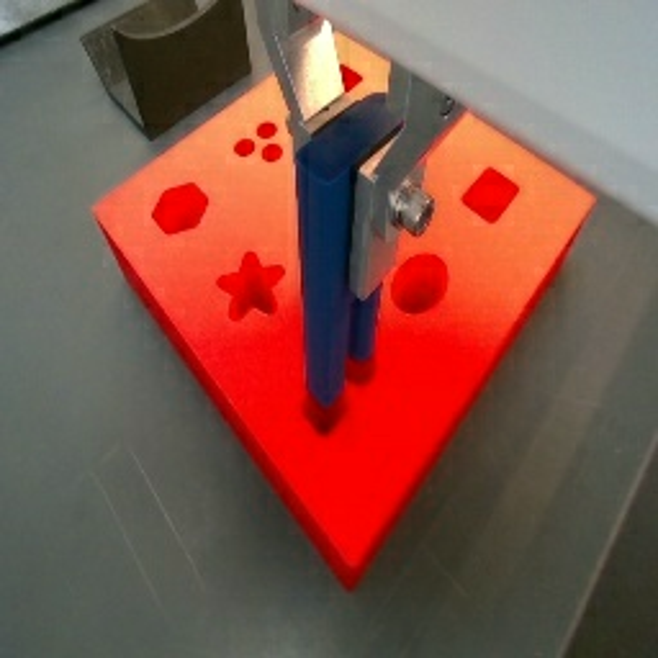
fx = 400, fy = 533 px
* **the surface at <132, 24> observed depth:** 16 in
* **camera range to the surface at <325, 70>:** 5 in
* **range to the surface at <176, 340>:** 10 in
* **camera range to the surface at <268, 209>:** 10 in
